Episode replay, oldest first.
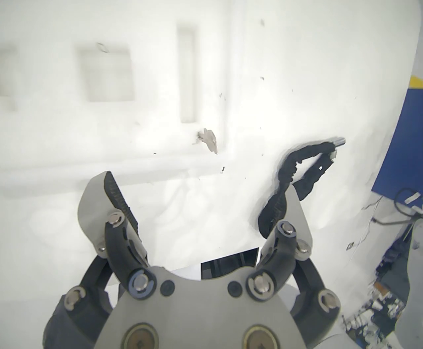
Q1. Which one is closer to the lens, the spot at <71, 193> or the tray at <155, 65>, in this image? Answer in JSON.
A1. {"estimate": "tray at <155, 65>"}

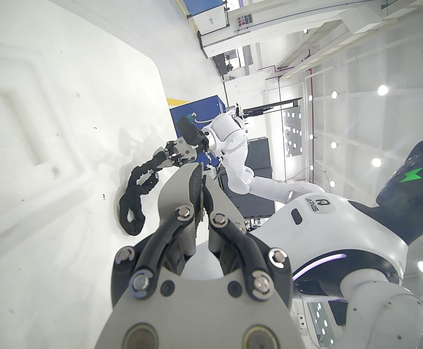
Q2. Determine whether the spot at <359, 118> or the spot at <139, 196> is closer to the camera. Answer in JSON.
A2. {"estimate": "spot at <139, 196>"}

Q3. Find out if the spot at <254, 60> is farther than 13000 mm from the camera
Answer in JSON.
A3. {"estimate": false}

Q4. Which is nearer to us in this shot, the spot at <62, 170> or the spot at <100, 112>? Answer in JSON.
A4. {"estimate": "spot at <62, 170>"}

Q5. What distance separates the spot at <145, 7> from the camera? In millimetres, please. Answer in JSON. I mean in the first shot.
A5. {"estimate_mm": 134}

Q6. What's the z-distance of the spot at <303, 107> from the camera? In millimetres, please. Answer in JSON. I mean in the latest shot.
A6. {"estimate_mm": 6268}

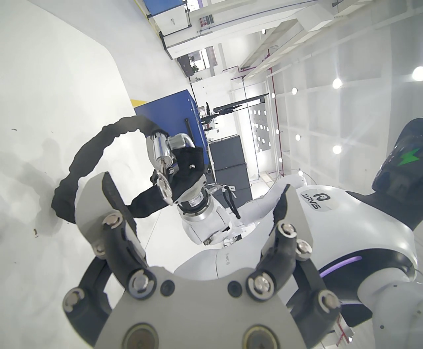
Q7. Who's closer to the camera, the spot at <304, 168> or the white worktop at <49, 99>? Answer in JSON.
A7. {"estimate": "white worktop at <49, 99>"}

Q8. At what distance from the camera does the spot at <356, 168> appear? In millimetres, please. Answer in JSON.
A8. {"estimate_mm": 4142}

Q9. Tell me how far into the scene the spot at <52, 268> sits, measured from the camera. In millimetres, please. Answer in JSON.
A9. {"estimate_mm": 206}

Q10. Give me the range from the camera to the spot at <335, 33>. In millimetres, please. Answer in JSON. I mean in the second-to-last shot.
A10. {"estimate_mm": 4193}

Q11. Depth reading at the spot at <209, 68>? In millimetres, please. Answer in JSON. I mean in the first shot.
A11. {"estimate_mm": 201}

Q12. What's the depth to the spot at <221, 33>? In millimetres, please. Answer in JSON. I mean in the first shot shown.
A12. {"estimate_mm": 189}

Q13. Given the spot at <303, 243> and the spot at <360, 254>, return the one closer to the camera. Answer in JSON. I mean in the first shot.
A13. {"estimate": "spot at <303, 243>"}

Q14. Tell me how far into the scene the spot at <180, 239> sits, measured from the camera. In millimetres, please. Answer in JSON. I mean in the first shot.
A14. {"estimate_mm": 294}

